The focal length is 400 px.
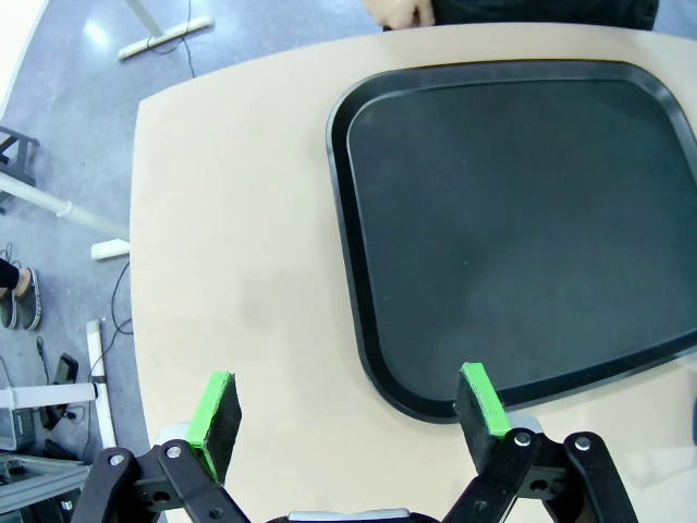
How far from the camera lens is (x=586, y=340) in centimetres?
24.7

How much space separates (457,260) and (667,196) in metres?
0.208

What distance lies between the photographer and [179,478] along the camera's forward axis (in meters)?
0.080

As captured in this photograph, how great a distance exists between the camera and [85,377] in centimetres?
123.6

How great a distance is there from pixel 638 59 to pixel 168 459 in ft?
1.589

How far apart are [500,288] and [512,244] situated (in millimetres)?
33

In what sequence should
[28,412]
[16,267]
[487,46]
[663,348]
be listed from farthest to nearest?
[16,267], [28,412], [487,46], [663,348]

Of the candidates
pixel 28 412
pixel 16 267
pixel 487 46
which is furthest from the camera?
pixel 16 267

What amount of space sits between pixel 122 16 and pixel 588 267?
2.343 m

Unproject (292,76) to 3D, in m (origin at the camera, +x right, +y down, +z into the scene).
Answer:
(-0.049, -0.170, 0.318)

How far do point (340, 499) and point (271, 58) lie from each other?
0.375m

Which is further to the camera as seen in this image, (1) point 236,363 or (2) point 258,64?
(2) point 258,64

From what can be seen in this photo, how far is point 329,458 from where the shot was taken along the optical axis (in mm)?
259

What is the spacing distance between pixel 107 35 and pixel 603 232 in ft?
7.576

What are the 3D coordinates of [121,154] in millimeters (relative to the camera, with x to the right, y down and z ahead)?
(-920, -468, 1378)

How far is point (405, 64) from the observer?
1.011ft

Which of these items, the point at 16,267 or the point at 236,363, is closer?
the point at 236,363

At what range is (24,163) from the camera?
1.400 meters

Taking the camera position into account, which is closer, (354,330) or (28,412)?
(354,330)

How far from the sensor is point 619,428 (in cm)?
23.6

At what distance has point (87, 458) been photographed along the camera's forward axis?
117.1 centimetres

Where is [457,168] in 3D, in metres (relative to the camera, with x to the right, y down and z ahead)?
(0.083, -0.075, 0.282)

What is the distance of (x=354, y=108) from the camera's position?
0.296m
